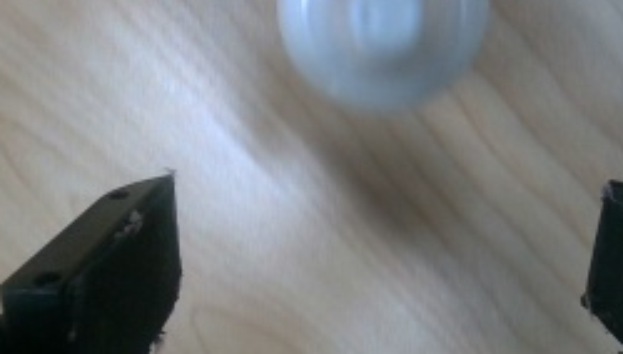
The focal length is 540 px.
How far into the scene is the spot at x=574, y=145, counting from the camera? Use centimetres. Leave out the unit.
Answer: 12.9
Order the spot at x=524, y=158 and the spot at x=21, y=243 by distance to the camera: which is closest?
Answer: spot at x=524, y=158
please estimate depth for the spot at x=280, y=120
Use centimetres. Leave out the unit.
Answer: 13.4
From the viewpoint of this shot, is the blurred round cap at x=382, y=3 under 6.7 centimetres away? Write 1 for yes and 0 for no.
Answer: 0
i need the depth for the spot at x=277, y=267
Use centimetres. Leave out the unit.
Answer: 14.7
